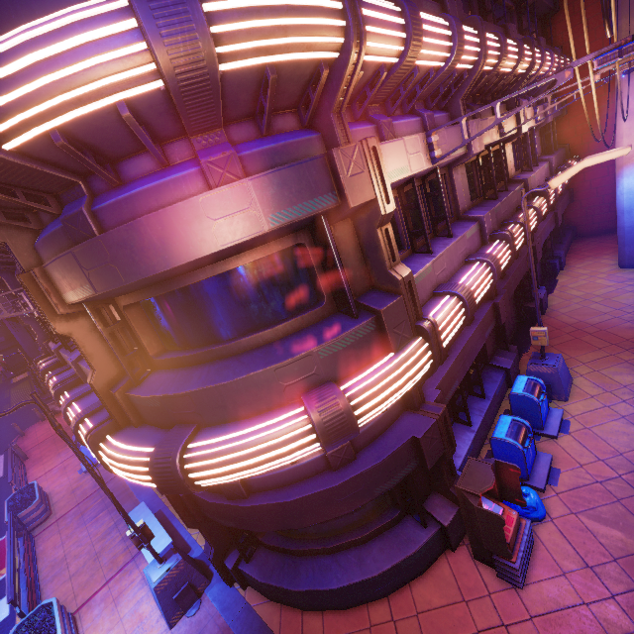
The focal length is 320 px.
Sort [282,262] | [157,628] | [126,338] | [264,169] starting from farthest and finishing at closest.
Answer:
[157,628] → [126,338] → [282,262] → [264,169]

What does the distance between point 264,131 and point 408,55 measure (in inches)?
107

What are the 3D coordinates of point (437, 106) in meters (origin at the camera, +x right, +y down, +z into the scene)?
(2.90, -5.06, 7.62)

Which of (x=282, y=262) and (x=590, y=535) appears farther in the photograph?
(x=590, y=535)

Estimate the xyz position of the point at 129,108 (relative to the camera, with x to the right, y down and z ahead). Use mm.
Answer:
(-1896, -2106, 3201)

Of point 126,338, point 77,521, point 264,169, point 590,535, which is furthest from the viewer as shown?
point 77,521

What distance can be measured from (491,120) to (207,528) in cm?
1273

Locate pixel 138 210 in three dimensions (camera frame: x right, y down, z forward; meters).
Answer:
(-2.24, -1.33, 3.96)

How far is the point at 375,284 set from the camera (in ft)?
17.1

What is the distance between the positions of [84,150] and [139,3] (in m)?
1.58

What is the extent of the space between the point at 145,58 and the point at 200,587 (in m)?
9.80

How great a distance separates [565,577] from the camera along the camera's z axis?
5.48 metres

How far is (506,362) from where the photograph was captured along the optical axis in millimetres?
9906

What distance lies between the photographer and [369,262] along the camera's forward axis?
5.07 metres

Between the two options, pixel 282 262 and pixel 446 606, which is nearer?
pixel 282 262

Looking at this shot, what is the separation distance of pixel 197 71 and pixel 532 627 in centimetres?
888

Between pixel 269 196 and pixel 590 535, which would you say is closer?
pixel 269 196

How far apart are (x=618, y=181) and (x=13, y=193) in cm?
1931

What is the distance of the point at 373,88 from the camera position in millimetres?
4992

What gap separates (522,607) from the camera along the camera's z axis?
5312 mm

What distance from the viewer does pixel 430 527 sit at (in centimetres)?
631

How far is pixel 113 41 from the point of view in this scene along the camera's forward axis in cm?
279

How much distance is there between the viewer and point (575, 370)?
9.67 meters
